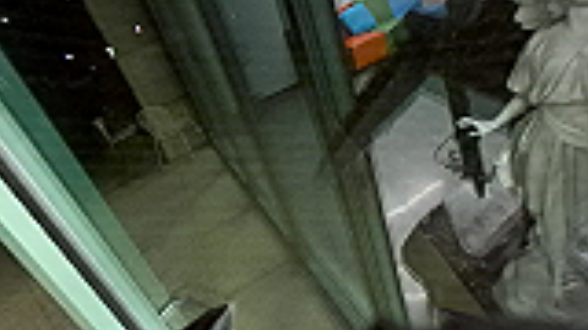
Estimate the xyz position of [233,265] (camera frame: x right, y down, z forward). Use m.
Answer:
(-0.360, 0.601, 1.975)

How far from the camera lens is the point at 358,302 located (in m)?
1.422

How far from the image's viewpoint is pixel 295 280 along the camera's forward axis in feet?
6.746

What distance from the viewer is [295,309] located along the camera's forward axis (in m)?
1.916

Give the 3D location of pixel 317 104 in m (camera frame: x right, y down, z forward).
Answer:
(0.052, -0.133, 0.726)

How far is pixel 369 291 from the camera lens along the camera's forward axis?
1.216 meters

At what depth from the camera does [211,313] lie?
4.46 inches

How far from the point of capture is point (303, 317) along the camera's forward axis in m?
1.875

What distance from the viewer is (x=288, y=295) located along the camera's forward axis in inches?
78.51

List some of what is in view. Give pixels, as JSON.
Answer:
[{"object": "pale chair", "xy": [167, 130]}]

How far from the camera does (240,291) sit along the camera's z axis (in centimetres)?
196.3
